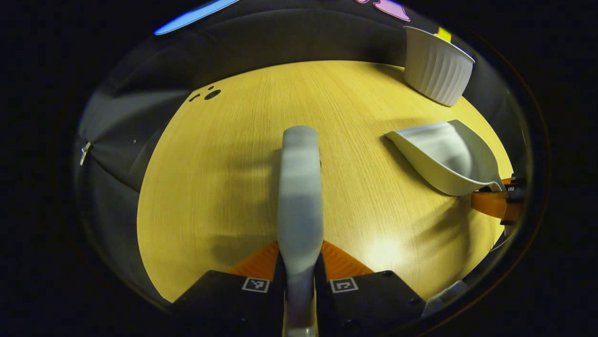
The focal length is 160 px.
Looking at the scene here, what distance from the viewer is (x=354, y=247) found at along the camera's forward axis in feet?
0.438

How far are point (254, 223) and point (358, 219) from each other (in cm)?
11.6

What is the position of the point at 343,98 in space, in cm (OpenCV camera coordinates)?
(8.7, -15.4, 25.8)

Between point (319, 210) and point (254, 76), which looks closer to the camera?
point (319, 210)

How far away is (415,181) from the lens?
15.9 cm

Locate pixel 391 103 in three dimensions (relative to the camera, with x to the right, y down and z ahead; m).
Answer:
(0.188, -0.152, 0.242)

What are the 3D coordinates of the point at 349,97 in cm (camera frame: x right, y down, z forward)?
(9.9, -15.7, 25.7)

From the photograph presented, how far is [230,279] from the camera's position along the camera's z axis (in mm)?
58

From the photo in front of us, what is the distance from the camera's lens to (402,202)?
149mm

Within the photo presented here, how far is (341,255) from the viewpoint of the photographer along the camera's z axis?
9.9 centimetres

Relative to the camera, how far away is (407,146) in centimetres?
16.6

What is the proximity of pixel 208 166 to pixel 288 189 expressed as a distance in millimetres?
163

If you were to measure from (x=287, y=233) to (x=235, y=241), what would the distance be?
0.091 m

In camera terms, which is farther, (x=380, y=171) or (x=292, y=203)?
(x=380, y=171)

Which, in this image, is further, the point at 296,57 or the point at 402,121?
the point at 296,57

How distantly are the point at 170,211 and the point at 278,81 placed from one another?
391mm

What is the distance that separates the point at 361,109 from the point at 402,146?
0.361ft

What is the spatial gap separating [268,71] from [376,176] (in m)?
0.445

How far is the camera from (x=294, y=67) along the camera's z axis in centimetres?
37.0

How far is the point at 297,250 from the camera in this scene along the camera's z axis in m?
0.094

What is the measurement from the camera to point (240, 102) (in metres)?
0.291

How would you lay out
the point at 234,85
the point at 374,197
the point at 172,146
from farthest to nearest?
the point at 234,85 → the point at 172,146 → the point at 374,197

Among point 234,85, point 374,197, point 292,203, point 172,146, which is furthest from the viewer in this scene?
point 234,85
